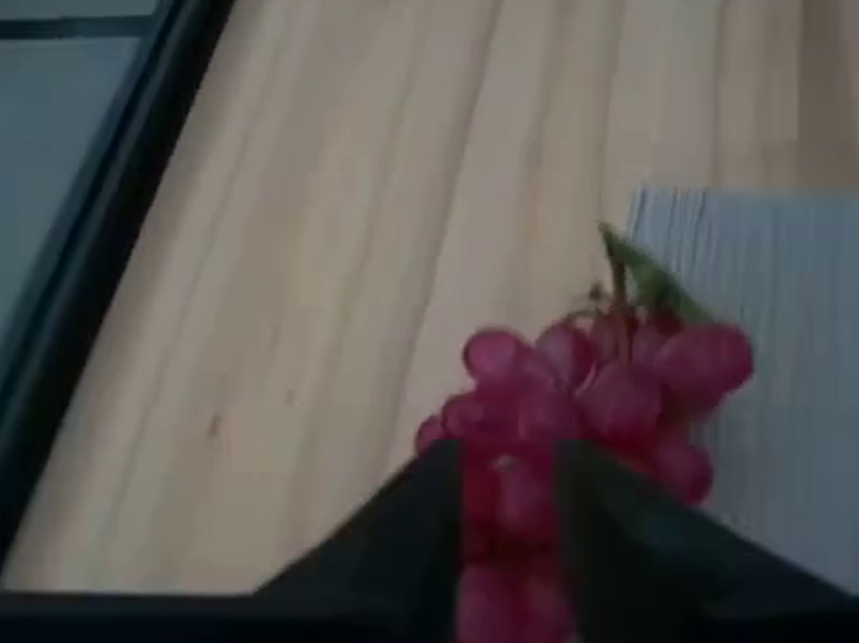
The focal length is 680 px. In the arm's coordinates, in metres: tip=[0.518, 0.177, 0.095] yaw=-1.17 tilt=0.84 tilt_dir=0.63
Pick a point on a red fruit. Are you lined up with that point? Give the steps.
Red fruit: at (564, 344)
Where the gripper would land if lowered vertically: (577, 566)
Error right in the picture ~ 0.006 m
Error up in the picture ~ 0.044 m
Picture right, in the arm's axes = (cos(yaw), sin(yaw)) = (cos(-1.17), sin(-1.17)) = (0.390, -0.921)
Picture up, in the arm's axes = (-sin(yaw), cos(yaw)) = (0.921, 0.390)
Move = error right * picture right + error up * picture up = 0.006 * (0.390, -0.921) + 0.044 * (0.921, 0.390) = (0.043, 0.012) m
Goal = tip + move = (0.518, 0.177) + (0.043, 0.012) = (0.561, 0.189) m
Length of the move = sqrt(0.043**2 + 0.012**2) = 0.045 m
Lined up (within 0.02 m)? 0.045 >= 0.02, so no
